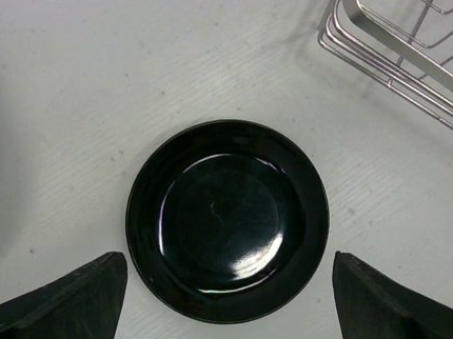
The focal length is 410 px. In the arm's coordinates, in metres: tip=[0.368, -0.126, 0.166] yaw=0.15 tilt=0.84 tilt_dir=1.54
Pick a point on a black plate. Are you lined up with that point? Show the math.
Black plate: pixel (225, 211)
Going straight down, the gripper lands at: (195, 226)
Offset right in the picture: about 0.023 m
Offset up in the picture: about 0.011 m
Picture right, in the arm's axes = (cos(yaw), sin(yaw)) = (cos(0.15), sin(0.15)) = (0.989, 0.149)
Picture up, in the arm's axes = (-sin(yaw), cos(yaw)) = (-0.149, 0.989)
Move = offset right * picture right + offset up * picture up = 0.023 * (0.989, 0.149) + 0.011 * (-0.149, 0.989) = (0.021, 0.014) m
Target = tip + move = (0.368, -0.126) + (0.021, 0.014) = (0.389, -0.112) m
Distance to move = sqrt(0.021^2 + 0.014^2) = 0.025 m
Lined up (within 0.02 m)? 0.025 >= 0.02, so no
